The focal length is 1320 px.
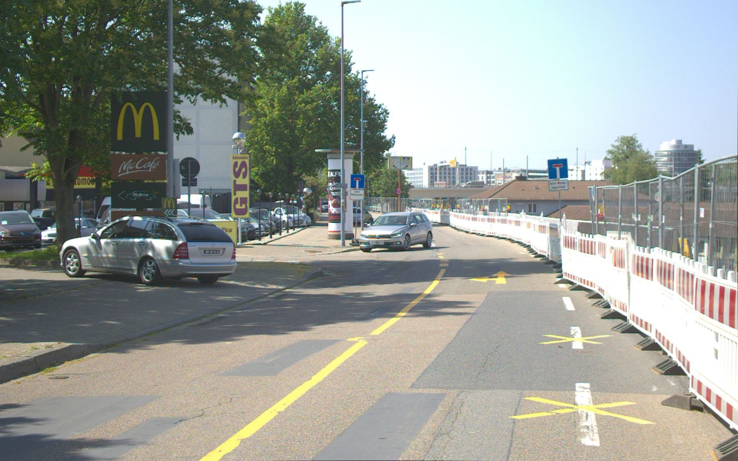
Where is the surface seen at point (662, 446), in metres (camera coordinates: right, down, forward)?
(1.94, 1.44, 8.66)

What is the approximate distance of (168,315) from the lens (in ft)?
65.3

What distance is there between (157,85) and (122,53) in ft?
4.67

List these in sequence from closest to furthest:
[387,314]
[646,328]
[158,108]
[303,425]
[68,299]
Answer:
[303,425] < [646,328] < [387,314] < [68,299] < [158,108]

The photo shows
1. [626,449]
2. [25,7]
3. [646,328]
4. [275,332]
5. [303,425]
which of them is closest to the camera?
[626,449]

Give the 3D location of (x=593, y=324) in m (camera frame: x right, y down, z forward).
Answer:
(3.12, 1.34, 18.10)

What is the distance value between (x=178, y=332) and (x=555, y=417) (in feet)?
29.3

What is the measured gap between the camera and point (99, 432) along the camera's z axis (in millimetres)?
9498

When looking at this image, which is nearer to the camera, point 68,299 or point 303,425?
point 303,425

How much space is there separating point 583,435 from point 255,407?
2.89 m

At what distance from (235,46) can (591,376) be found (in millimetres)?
24689

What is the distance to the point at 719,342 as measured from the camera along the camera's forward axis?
9.43 m

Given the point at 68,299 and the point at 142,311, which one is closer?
the point at 142,311

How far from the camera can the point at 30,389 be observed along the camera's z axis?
39.2 feet

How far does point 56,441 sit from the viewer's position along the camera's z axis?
29.4 ft

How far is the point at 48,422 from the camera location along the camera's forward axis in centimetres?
999

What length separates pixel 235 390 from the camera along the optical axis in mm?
11611

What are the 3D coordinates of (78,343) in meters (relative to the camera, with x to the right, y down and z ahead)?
(-3.33, 1.35, 15.22)

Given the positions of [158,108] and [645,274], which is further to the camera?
[158,108]

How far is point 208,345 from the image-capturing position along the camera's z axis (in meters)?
15.7

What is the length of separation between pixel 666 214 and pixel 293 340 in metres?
5.73

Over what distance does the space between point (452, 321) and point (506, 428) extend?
358 inches

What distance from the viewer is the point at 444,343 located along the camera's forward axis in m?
15.1
